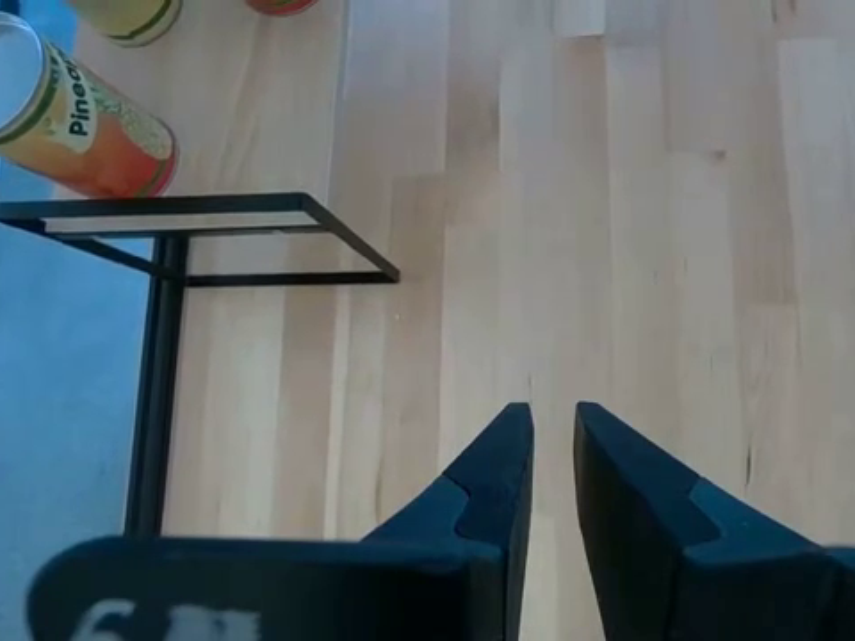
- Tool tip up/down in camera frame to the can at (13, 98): Up
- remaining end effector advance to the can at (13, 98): 20.8 cm
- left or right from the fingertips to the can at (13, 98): Left
